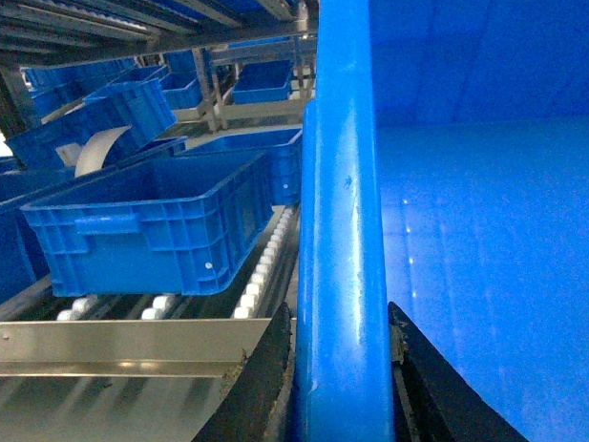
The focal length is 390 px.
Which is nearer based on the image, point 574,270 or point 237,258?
point 574,270

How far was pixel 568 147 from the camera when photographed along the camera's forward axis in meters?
0.26

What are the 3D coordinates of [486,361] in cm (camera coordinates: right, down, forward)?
(10.8, 7.9, 21.0)

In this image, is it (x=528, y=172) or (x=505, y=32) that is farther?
(x=528, y=172)

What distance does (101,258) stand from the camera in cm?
60.7

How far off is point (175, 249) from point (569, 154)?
19.84 inches

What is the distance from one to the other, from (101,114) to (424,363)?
1.18 meters

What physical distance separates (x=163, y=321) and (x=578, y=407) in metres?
0.46

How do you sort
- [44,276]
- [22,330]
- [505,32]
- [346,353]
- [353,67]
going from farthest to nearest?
[44,276], [22,330], [505,32], [353,67], [346,353]

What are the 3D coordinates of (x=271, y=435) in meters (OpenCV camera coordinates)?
(-0.004, 0.035, 0.062)

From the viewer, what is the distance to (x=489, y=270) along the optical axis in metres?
0.23

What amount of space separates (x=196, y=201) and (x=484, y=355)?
0.44 m

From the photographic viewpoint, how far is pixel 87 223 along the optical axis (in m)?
0.57

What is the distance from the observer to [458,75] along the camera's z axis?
0.24m

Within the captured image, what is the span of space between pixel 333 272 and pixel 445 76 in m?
0.21

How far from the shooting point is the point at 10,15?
78.3 centimetres

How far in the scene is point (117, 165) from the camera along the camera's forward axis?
0.99 metres

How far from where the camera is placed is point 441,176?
265 millimetres

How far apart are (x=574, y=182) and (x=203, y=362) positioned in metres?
0.47

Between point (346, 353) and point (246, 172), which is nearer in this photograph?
point (346, 353)

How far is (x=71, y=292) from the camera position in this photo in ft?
2.08

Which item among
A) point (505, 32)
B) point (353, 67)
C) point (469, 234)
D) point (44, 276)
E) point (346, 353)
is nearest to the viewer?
point (346, 353)

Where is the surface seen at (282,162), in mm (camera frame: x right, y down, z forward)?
(-32, -154, 1017)
